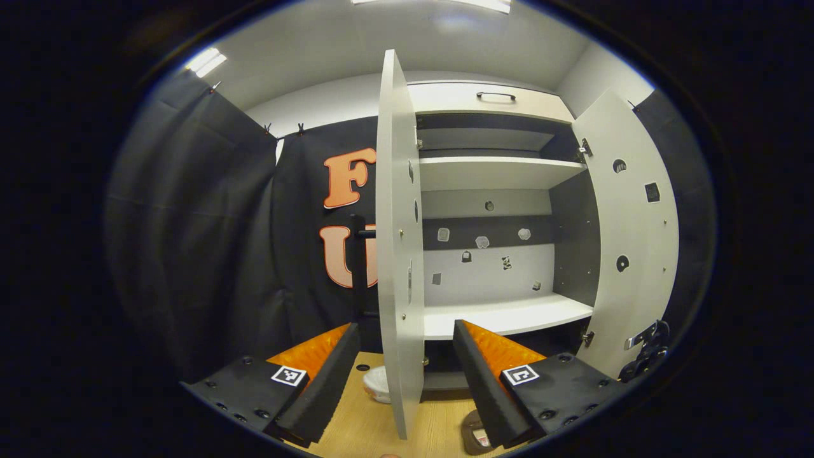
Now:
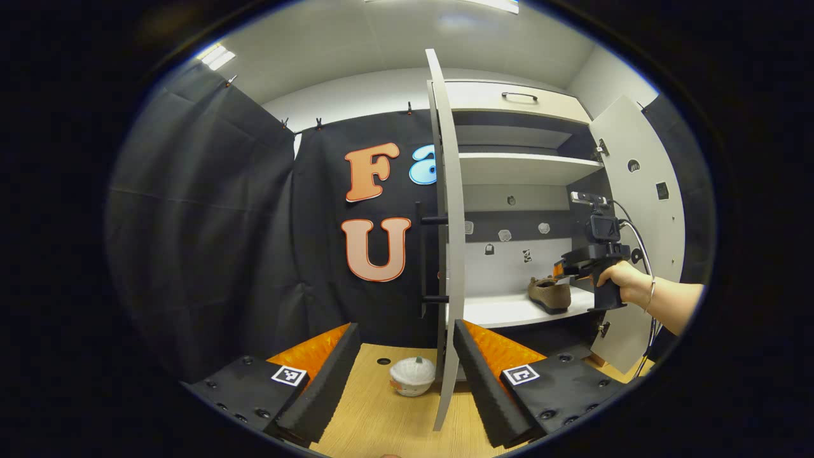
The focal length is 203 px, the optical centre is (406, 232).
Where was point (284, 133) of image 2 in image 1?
[266, 138]
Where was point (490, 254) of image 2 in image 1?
[467, 262]
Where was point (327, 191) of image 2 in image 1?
[306, 198]
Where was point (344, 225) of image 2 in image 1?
[323, 232]
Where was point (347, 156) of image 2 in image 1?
[326, 162]
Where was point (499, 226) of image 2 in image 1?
[476, 233]
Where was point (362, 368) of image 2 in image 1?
hidden
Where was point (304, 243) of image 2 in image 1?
[284, 250]
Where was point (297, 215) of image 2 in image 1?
[276, 222]
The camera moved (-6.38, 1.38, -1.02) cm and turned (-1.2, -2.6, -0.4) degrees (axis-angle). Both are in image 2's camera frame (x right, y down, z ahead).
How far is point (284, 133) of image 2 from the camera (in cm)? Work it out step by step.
Same point in image 1: (266, 138)
Lens distortion: too large to triangulate
Depth ~ 94.8 cm
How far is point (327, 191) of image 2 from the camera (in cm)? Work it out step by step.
Same point in image 1: (306, 198)
Lens distortion: too large to triangulate
Depth ~ 99.6 cm
